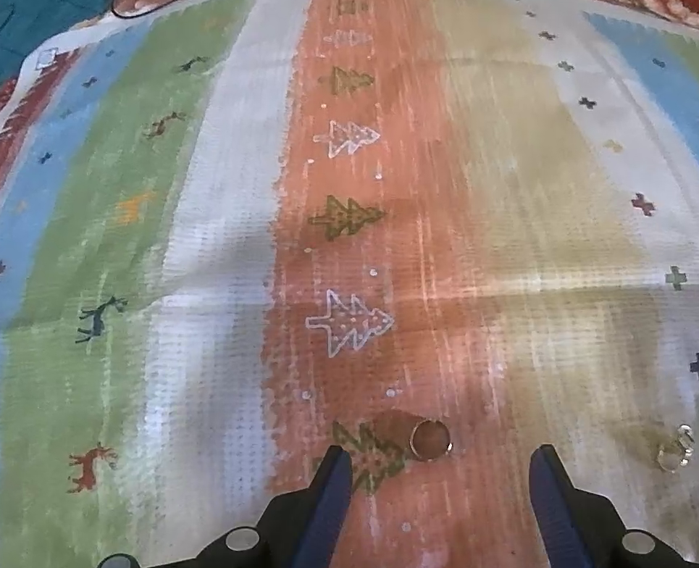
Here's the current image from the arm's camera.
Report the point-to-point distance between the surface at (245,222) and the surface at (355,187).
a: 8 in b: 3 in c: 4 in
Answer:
b
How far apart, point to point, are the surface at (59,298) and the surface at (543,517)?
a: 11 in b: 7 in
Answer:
a
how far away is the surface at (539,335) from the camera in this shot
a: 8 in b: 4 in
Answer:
a
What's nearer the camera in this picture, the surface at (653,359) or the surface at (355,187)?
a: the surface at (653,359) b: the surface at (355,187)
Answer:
a
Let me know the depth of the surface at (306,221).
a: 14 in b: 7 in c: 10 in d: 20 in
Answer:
c
